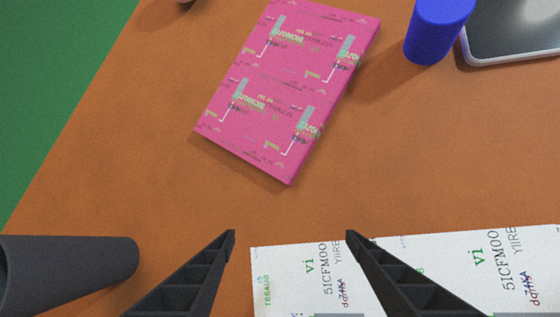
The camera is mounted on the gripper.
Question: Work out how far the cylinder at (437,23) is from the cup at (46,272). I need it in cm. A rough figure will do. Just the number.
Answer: 33

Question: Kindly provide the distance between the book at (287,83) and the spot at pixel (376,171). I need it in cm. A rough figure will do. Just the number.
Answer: 12

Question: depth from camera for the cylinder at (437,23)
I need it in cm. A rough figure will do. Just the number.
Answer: 18

